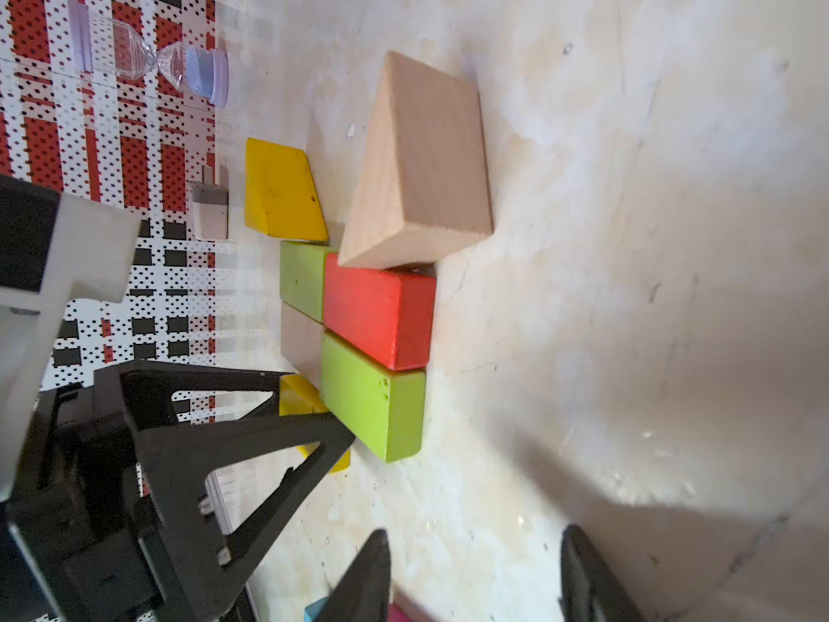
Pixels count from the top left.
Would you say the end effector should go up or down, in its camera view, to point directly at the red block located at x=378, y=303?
Up, toward the red block located at x=378, y=303.
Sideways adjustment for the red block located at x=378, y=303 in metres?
0.031 metres to the left, approximately.
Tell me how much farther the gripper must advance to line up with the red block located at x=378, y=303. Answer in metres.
Roughly 0.062 metres.
